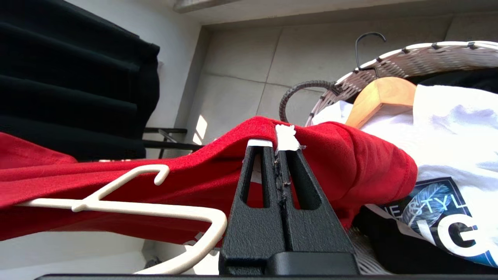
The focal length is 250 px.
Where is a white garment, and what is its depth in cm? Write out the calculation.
Location: (445, 131)
Edges: (429, 86), (429, 241)
Size in the image = 241 - 86 = 155 px
Physical size: about 20.5 cm
Distance from the camera = focal length * physical size / size in the image = 250 * 20.5 / 155 = 33.1 cm
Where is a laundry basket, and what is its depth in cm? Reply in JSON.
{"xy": [424, 58], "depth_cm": 38.4}
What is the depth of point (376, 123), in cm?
41.6
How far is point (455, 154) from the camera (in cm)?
30.9
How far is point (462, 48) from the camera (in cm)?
33.3
